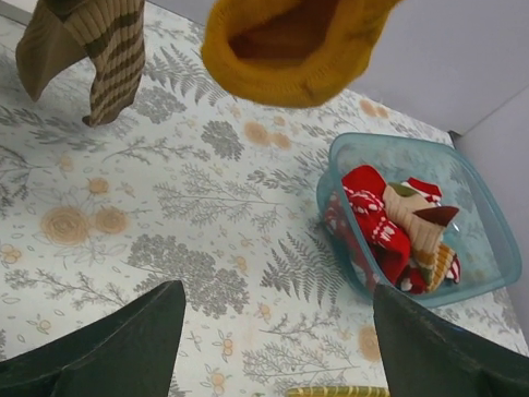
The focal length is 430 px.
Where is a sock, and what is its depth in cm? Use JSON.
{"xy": [70, 28], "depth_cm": 30.7}
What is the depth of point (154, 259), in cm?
42.0
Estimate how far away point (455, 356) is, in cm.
8.2
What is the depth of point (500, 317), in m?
0.716
